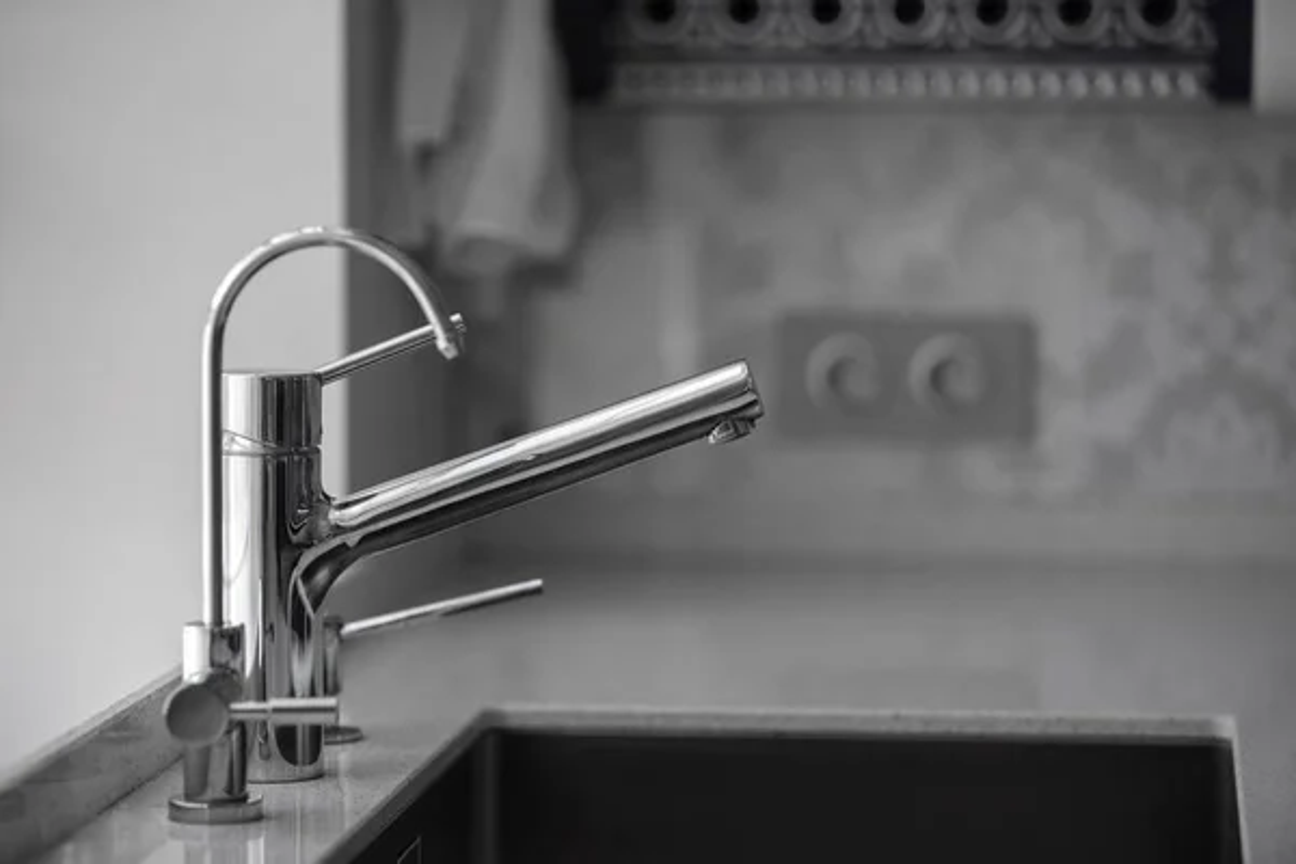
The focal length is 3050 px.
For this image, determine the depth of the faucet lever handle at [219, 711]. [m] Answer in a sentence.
It's roughly 1.15 meters from the lens.
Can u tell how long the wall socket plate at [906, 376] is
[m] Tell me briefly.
Looks like 0.17 meters.
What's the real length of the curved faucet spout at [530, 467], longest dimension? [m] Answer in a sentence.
It's 0.20 meters long.
